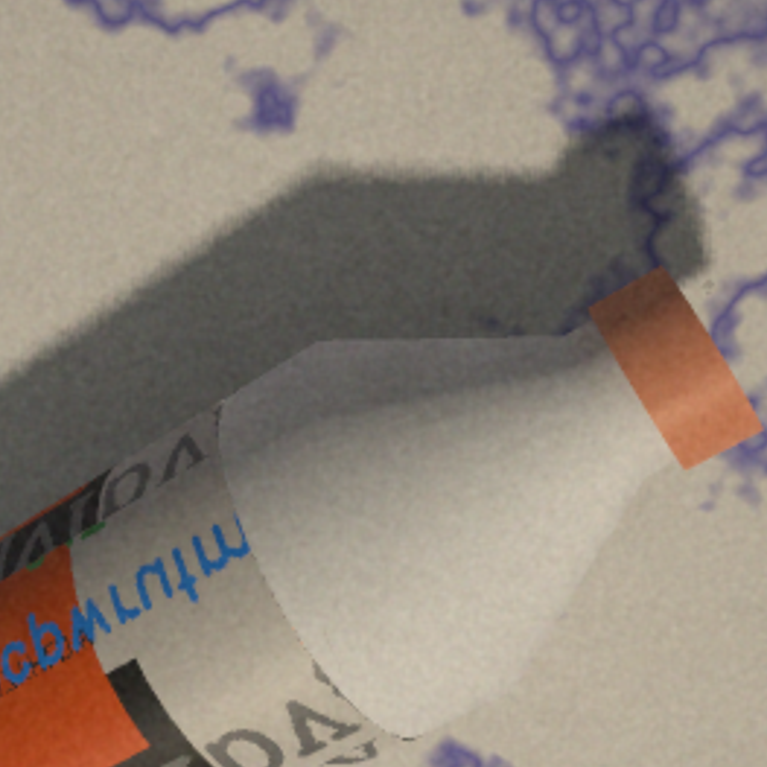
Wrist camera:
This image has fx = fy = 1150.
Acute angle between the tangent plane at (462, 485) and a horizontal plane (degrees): 37
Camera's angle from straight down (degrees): 20
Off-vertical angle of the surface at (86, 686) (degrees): 66
